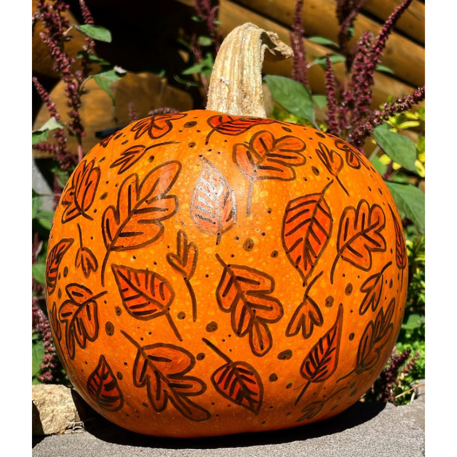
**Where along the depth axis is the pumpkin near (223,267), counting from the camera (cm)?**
64.3cm

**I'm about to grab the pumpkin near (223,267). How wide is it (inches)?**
11.5in

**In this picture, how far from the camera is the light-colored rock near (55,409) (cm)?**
74.6cm

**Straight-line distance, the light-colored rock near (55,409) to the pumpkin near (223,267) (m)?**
0.226m

